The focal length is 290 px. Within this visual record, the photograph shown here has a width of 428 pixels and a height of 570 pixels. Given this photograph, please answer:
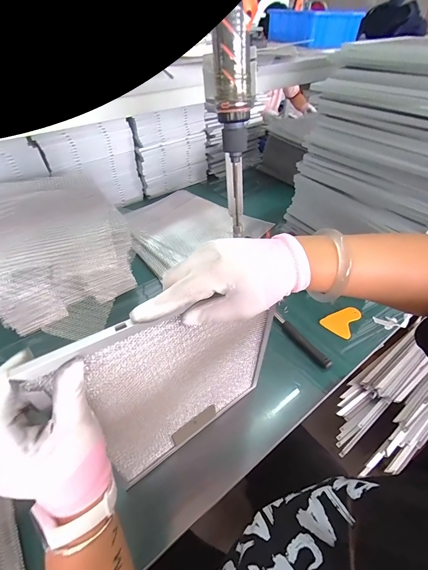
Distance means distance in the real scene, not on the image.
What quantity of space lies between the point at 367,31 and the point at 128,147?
892 mm

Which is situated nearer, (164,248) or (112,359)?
(112,359)

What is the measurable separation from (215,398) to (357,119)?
0.59 m

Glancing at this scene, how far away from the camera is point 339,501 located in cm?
26.1

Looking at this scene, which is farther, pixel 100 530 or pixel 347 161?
pixel 347 161

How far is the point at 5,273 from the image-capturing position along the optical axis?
1.646 ft

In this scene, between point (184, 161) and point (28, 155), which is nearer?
point (28, 155)

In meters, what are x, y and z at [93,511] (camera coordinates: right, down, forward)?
(-0.104, 0.195, 0.251)

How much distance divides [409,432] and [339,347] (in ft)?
0.92

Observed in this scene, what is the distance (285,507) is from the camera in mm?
296

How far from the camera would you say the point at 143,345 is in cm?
28.6

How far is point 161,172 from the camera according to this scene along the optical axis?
1.07 meters

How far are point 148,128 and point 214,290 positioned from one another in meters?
0.90

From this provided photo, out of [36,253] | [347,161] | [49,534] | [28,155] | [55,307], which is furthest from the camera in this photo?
[28,155]

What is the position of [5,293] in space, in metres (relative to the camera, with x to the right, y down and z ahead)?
(-0.350, 0.015, 0.491)

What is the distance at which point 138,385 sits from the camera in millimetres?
316

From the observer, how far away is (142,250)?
2.787 ft

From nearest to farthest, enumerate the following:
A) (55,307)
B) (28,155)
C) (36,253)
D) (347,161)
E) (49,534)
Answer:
(49,534) < (36,253) < (347,161) < (55,307) < (28,155)

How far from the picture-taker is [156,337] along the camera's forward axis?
289mm

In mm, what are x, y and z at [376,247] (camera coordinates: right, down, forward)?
(167, -38, 294)

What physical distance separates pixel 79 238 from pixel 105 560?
481 millimetres

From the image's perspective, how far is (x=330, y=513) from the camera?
25.9 cm

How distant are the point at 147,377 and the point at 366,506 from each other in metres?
0.23
